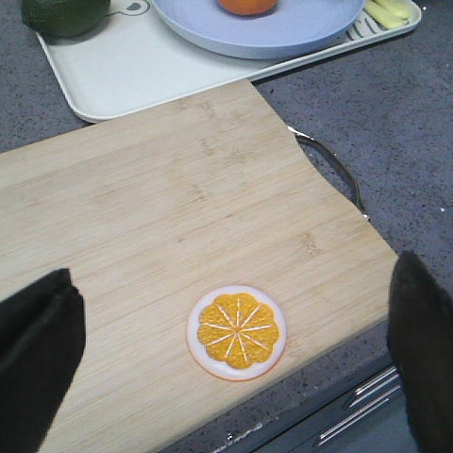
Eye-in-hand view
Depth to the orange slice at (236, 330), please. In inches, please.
Seen from the camera, the orange slice at (236, 330) lies at a depth of 10.7 inches.
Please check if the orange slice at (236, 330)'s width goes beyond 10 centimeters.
no
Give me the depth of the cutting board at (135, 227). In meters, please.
The cutting board at (135, 227) sits 0.316 meters from the camera.
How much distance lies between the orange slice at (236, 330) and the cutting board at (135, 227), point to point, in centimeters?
Between the orange slice at (236, 330) and the cutting board at (135, 227), the distance is 10.1 centimeters.
